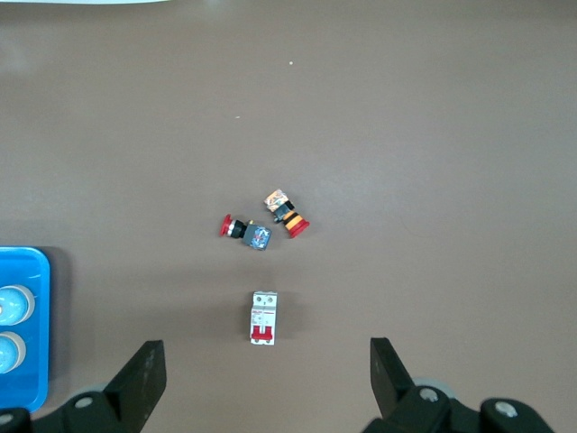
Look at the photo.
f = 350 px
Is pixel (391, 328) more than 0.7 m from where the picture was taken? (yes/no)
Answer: no
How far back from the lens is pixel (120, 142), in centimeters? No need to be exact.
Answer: 58 cm
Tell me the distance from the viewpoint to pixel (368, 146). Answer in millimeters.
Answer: 583 mm
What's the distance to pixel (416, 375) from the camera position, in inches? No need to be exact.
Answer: 23 in
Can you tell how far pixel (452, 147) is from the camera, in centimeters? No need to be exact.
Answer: 58 cm
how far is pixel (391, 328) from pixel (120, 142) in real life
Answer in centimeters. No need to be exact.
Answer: 55 cm
